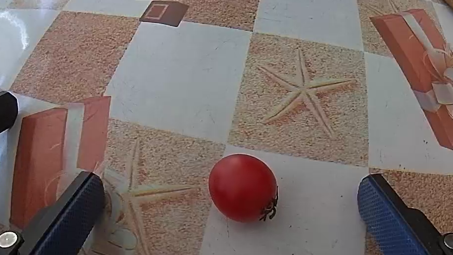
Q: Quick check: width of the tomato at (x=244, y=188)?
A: 0.9 inches.
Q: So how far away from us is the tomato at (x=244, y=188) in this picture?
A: 3.8 inches.
